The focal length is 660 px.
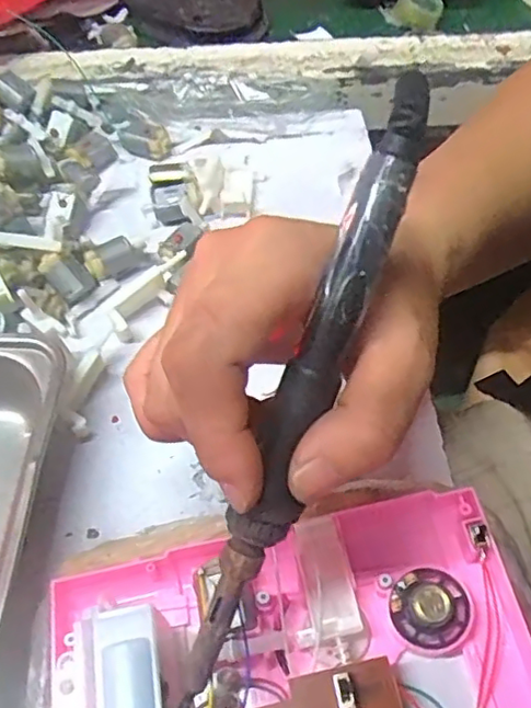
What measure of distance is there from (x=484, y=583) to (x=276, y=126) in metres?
0.33

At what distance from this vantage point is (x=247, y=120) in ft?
1.51

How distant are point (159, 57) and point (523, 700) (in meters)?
0.46

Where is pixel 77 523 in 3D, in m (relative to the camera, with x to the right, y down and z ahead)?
(-0.084, 0.077, 0.296)

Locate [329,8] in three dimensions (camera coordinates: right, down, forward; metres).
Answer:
(0.051, -0.268, 0.542)

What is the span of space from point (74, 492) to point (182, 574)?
8.4 centimetres

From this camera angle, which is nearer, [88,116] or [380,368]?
[380,368]

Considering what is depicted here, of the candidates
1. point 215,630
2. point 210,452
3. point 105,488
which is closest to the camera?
point 210,452

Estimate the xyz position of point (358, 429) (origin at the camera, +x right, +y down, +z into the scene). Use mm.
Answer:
(26, 21, 178)

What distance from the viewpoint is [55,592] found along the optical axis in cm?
23.7

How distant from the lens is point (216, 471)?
0.17 metres

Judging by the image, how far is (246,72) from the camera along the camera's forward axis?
1.561 feet

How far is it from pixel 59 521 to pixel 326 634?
137mm

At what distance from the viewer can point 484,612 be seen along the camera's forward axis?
228mm

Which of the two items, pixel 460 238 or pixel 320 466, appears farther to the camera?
pixel 460 238

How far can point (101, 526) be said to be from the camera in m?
0.29

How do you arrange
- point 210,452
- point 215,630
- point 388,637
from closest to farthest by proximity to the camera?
1. point 210,452
2. point 215,630
3. point 388,637

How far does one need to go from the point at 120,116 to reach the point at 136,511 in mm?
271

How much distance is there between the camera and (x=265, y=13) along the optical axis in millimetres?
529

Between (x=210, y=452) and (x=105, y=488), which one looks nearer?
(x=210, y=452)

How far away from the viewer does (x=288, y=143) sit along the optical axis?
0.45 m

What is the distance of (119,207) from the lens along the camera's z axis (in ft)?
1.39

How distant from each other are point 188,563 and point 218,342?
11.7 cm
